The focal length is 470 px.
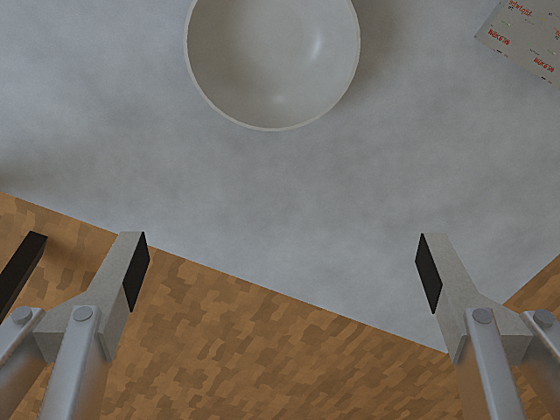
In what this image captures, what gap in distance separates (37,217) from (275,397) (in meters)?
1.144

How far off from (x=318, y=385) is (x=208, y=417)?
50.6 cm

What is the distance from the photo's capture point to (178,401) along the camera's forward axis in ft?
6.265

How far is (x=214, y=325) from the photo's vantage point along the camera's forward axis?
1646 mm

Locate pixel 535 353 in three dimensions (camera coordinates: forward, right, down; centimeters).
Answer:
(11.2, 6.1, 3.4)

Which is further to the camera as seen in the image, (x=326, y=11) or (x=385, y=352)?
(x=385, y=352)

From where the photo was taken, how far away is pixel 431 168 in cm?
48.3

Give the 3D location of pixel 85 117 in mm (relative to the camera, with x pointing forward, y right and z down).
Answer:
(446, -185, -88)

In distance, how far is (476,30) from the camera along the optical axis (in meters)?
0.404

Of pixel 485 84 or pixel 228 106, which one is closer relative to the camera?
pixel 228 106

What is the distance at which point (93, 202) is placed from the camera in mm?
503

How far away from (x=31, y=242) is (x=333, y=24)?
1.263 m

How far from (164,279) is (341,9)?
4.211 ft

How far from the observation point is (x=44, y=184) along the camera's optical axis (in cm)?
48.8

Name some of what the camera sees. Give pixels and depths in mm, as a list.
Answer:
- bowl (271, 58): 412 mm

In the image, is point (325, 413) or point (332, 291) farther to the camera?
point (325, 413)

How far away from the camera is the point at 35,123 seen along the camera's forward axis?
0.449 metres

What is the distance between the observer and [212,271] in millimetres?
1500
